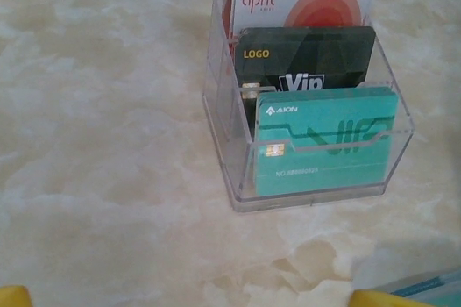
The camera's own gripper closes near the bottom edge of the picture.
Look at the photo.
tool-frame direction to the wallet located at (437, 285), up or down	down
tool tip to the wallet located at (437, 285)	17.6 cm
